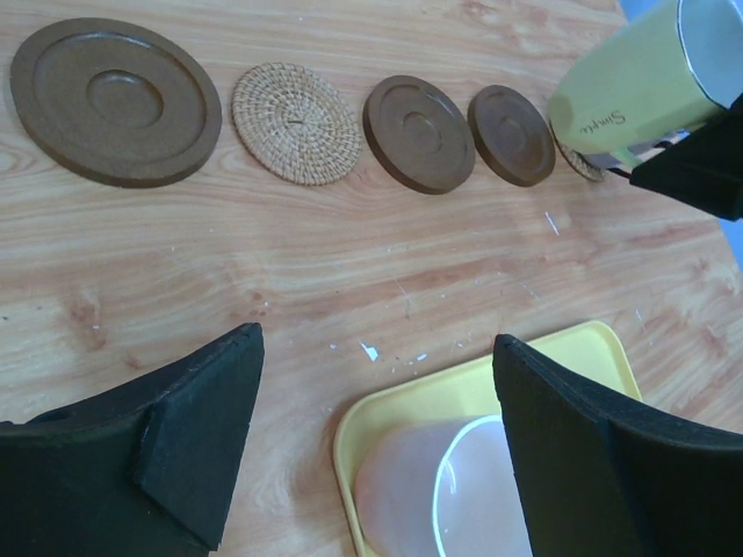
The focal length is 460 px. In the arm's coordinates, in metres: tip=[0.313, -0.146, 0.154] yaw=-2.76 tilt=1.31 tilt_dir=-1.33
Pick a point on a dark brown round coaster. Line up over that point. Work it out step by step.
Dark brown round coaster: at (112, 99)
Where the gripper would land: (263, 395)
Gap right in the picture ≈ -0.116 m
Gap up in the picture ≈ 0.159 m
Picture right, in the arm's axes = (cos(yaw), sin(yaw)) = (cos(-2.76), sin(-2.76)) = (-0.928, -0.372)
Picture up, in the arm's axes = (-sin(yaw), cos(yaw)) = (0.372, -0.928)
Move = gap right · picture right + gap up · picture up = -0.116 · (-0.928, -0.372) + 0.159 · (0.372, -0.928) = (0.167, -0.104) m
New position = tip + move = (0.313, -0.146) + (0.167, -0.104) = (0.480, -0.250) m
Length of the move = √(0.167² + (-0.104)²) = 0.197 m
Lined up before moving (within 0.02 m)? 0.197 ≥ 0.02, so no
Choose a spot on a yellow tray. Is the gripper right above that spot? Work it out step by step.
Yellow tray: at (589, 348)
Where the gripper would land: (263, 395)
Gap right in the picture ≈ 0.296 m
Gap up in the picture ≈ 0.071 m
Picture right, in the arm's axes = (cos(yaw), sin(yaw)) = (cos(-2.76), sin(-2.76)) = (-0.928, -0.372)
Picture up, in the arm's axes = (-sin(yaw), cos(yaw)) = (0.372, -0.928)
Move = gap right · picture right + gap up · picture up = 0.296 · (-0.928, -0.372) + 0.071 · (0.372, -0.928) = (-0.248, -0.176) m
New position = tip + move = (0.313, -0.146) + (-0.248, -0.176) = (0.065, -0.322) m
Length of the move = √((-0.248)² + (-0.176)²) = 0.304 m
Lined up (within 0.02 m)? 0.304 ≥ 0.02, so no
